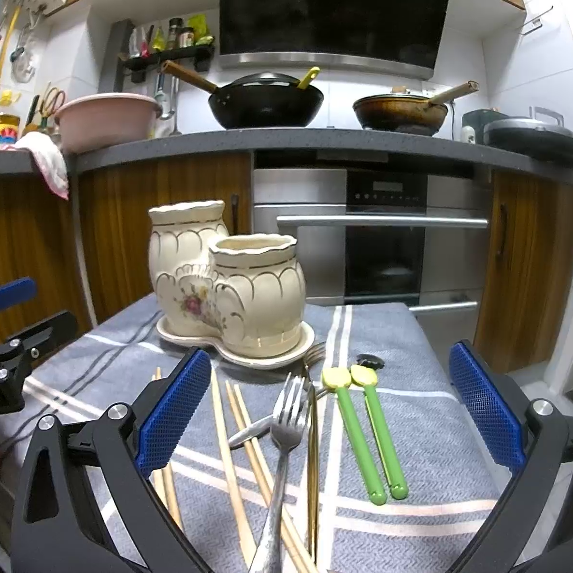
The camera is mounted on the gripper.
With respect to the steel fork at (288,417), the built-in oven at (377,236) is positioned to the right in the frame.
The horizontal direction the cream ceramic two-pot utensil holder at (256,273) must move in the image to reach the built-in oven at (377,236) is right.
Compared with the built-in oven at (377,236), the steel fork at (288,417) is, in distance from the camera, closer.
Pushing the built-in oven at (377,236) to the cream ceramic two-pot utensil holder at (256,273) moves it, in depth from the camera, closer
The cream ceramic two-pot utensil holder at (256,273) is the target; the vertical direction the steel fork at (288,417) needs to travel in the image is up.
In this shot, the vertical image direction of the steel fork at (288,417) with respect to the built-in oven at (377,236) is down.
